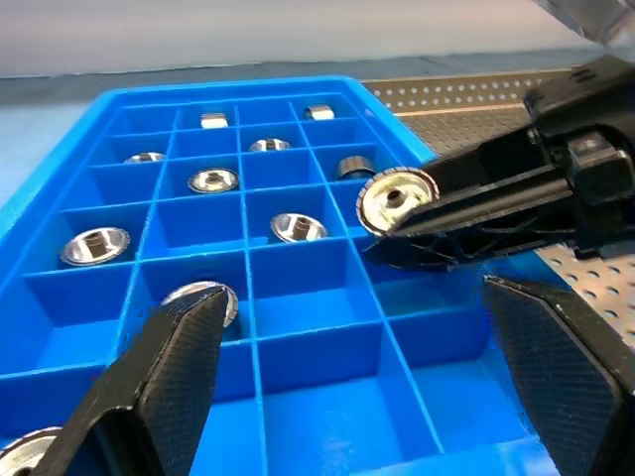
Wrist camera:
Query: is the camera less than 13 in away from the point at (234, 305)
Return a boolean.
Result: True
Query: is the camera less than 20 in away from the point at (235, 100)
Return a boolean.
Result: True
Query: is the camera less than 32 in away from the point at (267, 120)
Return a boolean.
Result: True
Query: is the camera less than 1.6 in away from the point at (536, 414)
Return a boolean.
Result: False
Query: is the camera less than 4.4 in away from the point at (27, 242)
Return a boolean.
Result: False
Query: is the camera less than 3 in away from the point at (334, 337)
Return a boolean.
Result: False
